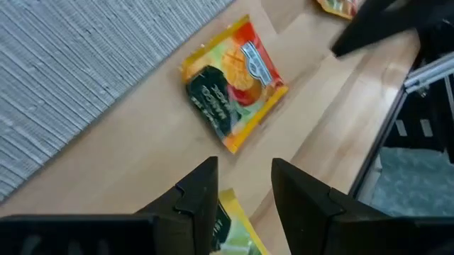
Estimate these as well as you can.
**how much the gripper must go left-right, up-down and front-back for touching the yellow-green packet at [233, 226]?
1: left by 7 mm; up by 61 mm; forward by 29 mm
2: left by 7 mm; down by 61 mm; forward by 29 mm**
2

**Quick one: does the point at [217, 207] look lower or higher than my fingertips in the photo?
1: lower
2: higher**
1

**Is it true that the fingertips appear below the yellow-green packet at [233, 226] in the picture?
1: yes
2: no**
2

